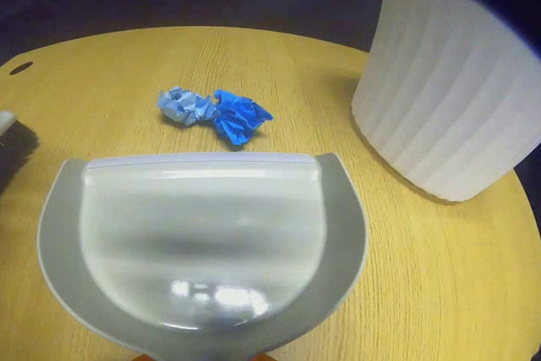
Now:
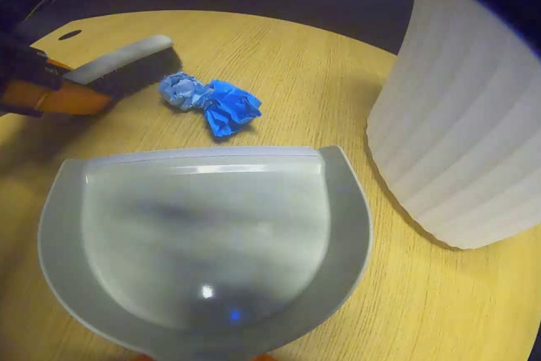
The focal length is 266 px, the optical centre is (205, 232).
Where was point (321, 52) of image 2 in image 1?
[283, 54]
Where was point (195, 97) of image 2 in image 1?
[198, 111]
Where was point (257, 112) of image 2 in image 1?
[267, 116]
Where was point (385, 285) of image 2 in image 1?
[416, 246]
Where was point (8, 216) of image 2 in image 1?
[24, 268]
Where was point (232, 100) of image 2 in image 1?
[239, 108]
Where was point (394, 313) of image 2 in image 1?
[430, 266]
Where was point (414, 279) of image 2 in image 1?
[433, 235]
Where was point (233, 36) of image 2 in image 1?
[198, 48]
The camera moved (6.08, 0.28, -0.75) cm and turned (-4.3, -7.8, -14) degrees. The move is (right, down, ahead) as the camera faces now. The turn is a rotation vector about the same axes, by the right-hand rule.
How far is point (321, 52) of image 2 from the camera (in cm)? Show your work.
Same point in image 1: (283, 54)
Lens distortion: too large to triangulate
Depth by eye ≈ 24.7 cm
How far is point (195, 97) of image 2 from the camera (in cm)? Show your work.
Same point in image 1: (198, 111)
Lens distortion: too large to triangulate
Depth by eye ≈ 19.9 cm
